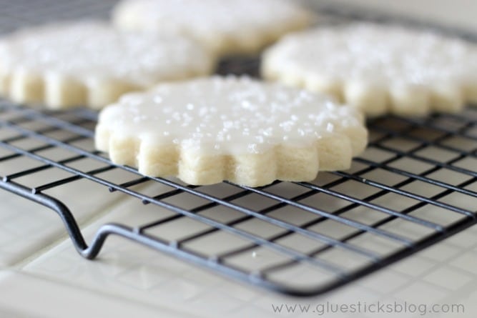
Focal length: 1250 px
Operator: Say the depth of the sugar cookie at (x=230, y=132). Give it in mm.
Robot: Looks like 340 mm.
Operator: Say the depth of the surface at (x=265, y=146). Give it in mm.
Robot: Looks like 332 mm.
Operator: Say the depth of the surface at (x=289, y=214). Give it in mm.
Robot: Looks like 333 mm.
